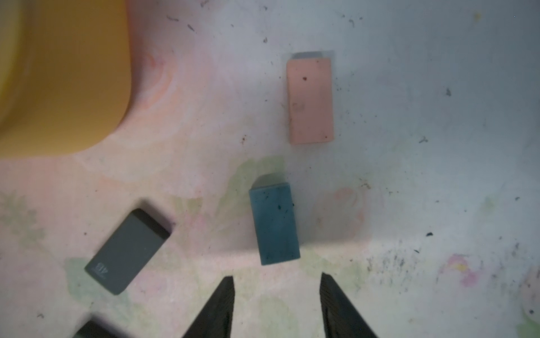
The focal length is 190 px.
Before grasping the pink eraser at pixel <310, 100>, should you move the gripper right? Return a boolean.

true

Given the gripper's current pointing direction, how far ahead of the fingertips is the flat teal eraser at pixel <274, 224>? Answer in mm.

28 millimetres

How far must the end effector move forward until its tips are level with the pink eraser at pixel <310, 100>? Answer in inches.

2.1 inches

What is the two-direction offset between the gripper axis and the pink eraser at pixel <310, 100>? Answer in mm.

right by 22 millimetres, then up by 74 millimetres

